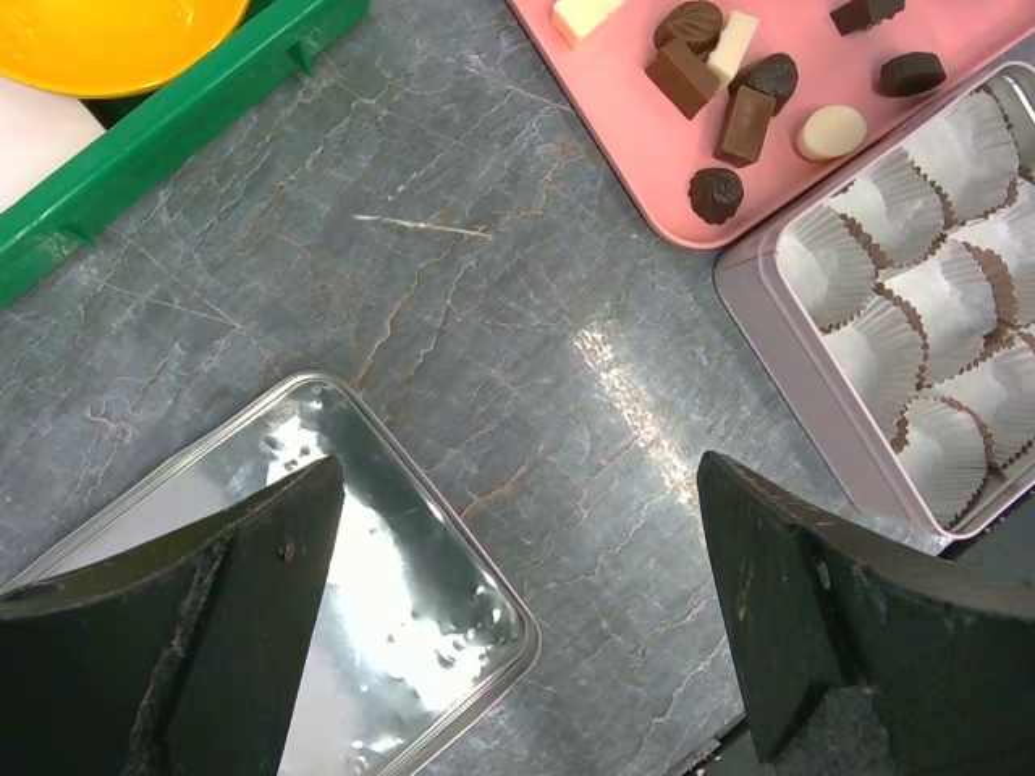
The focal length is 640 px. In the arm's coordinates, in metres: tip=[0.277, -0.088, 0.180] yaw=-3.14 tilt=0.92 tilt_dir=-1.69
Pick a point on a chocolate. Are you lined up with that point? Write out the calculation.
Chocolate: at (770, 76)
Spot straight below the gripper: (470, 438)
Gap right in the picture ≈ 0.154 m
Gap up in the picture ≈ 0.188 m
Picture right, in the arm's axes = (cos(yaw), sin(yaw)) = (cos(-3.14), sin(-3.14)) = (-1.000, -0.002)
Picture up, in the arm's axes = (-sin(yaw), cos(yaw)) = (0.002, -1.000)
Move = gap right * picture right + gap up * picture up = 0.154 * (-1.000, -0.002) + 0.188 * (0.002, -1.000) = (-0.154, -0.188) m
Goal = tip + move = (0.277, -0.088) + (-0.154, -0.188) = (0.123, -0.276) m
Length of the move = sqrt((-0.154)^2 + (-0.188)^2) = 0.243 m
Lined up (within 0.02 m)? 0.243 >= 0.02, so no
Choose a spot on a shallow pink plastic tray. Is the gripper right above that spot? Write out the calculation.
Shallow pink plastic tray: at (655, 149)
Spot straight below the gripper: (470, 438)
Gap right in the picture ≈ 0.096 m
Gap up in the picture ≈ 0.151 m
Picture right, in the arm's axes = (cos(yaw), sin(yaw)) = (cos(-3.14), sin(-3.14)) = (-1.000, -0.002)
Picture up, in the arm's axes = (-sin(yaw), cos(yaw)) = (0.002, -1.000)
Move = gap right * picture right + gap up * picture up = 0.096 * (-1.000, -0.002) + 0.151 * (0.002, -1.000) = (-0.096, -0.151) m
Goal = tip + move = (0.277, -0.088) + (-0.096, -0.151) = (0.181, -0.239) m
Length of the move = sqrt((-0.096)^2 + (-0.151)^2) = 0.179 m
Lined up (within 0.02 m)? 0.179 >= 0.02, so no
